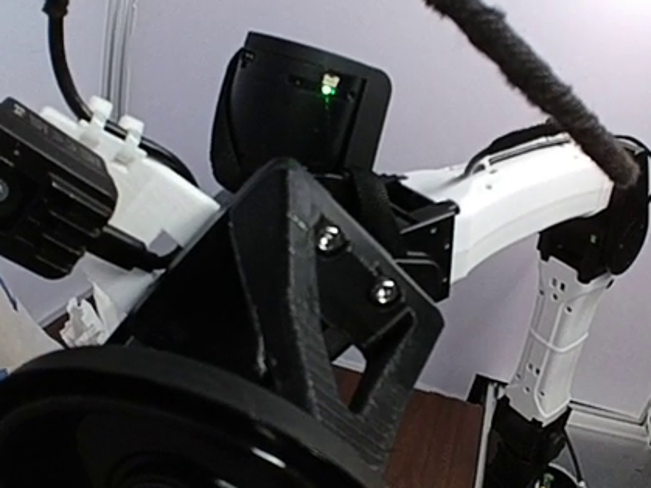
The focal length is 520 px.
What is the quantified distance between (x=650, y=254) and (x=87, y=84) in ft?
3.065

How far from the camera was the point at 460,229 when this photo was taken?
28.4cm

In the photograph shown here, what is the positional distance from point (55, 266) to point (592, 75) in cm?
67.7

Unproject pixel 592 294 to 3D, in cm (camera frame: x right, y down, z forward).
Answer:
(23.9, 4.5, 42.5)

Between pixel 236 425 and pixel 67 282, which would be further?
pixel 67 282

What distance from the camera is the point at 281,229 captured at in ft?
0.378

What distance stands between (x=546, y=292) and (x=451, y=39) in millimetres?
385

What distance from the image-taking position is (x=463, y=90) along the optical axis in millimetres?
677

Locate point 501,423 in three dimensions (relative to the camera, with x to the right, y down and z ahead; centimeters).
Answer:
(20.0, 20.7, 55.5)

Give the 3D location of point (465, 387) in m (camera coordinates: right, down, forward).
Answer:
(0.236, 0.245, 0.844)

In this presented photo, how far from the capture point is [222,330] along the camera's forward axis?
0.149 m

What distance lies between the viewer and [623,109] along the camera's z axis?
60.6 cm

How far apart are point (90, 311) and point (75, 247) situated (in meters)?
0.358

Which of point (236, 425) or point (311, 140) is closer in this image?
point (236, 425)

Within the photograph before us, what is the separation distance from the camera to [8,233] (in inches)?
4.98

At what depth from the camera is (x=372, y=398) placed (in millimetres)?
103

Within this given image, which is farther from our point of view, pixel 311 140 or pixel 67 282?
pixel 67 282

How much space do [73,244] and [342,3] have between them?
26.05 inches

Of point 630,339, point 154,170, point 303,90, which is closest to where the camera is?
point 154,170

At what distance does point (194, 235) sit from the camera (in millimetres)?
158

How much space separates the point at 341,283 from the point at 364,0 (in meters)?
0.654

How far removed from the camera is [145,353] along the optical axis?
77 millimetres

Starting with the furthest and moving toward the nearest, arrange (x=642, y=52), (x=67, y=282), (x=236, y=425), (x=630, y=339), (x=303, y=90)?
(x=67, y=282) > (x=630, y=339) > (x=642, y=52) > (x=303, y=90) > (x=236, y=425)
